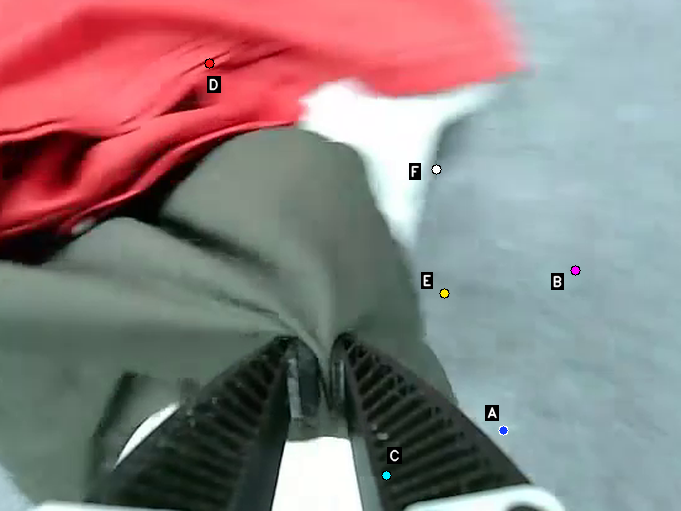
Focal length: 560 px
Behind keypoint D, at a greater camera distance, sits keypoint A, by 0.04 m.
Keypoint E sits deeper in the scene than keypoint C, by 0.20 m.
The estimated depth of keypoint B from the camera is 0.29 m.
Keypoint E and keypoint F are 0.06 m apart.
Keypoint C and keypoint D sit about 0.21 m from each other.
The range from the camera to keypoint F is 0.29 m.
